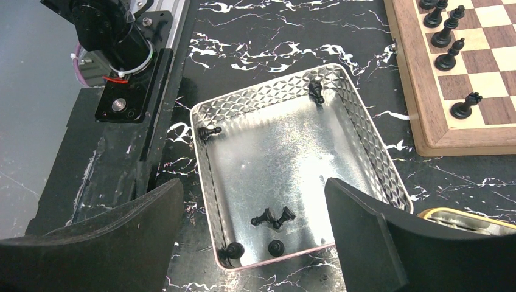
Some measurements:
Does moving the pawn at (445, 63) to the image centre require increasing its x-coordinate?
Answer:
no
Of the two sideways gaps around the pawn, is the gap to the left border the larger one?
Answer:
yes
